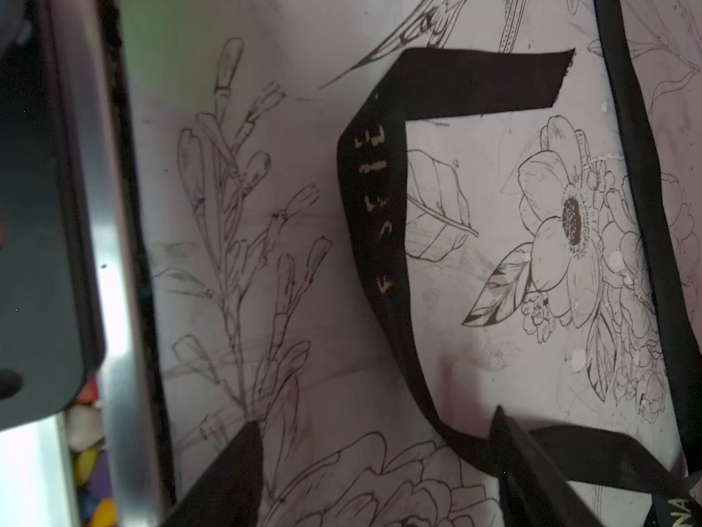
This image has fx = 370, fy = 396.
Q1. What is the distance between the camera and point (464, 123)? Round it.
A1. It's about 15 centimeters away.

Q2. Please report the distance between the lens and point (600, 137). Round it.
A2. Close to 19 centimeters.

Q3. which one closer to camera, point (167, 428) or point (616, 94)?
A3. Point (167, 428) is closest.

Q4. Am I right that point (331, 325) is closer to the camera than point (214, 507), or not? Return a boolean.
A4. False

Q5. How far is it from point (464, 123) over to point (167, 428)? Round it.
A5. Roughly 15 centimeters.

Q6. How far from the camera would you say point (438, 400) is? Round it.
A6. Roughly 15 centimeters.

